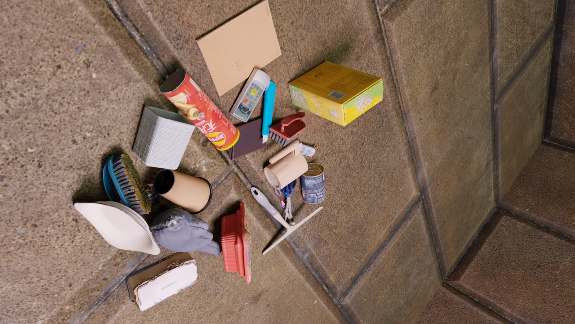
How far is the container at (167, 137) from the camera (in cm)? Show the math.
Edges: (170, 111), (155, 167)
Physical span parallel to the image plane ≈ 12.6 cm
Span in pixels = √((170 - 155)² + (167 - 111)²) = 58 px
Focal length ≈ 410 px
Depth = focal length × physical span / span in pixels = 410 × 12.6 / 58 = 89.1 cm
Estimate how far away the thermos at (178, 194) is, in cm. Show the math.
Edges: (157, 173), (209, 202)
Physical span parallel to the image plane ≈ 14.0 cm
Span in pixels = √((209 - 157)² + (202 - 173)²) = 60 px
Depth = focal length × physical span / span in pixels = 410 × 14.0 / 60 = 95.7 cm
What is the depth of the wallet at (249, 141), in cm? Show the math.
Edges: (230, 157), (266, 144)
Physical span parallel to the image plane ≈ 10.4 cm
Span in pixels = √((266 - 230)² + (157 - 144)²) = 38 px
Depth = focal length × physical span / span in pixels = 410 × 10.4 / 38 = 112.2 cm
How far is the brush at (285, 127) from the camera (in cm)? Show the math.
Edges: (269, 136), (305, 113)
Physical span parallel to the image plane ≈ 11.7 cm
Span in pixels = √((305 - 269)² + (136 - 113)²) = 43 px
Depth = focal length × physical span / span in pixels = 410 × 11.7 / 43 = 111.6 cm
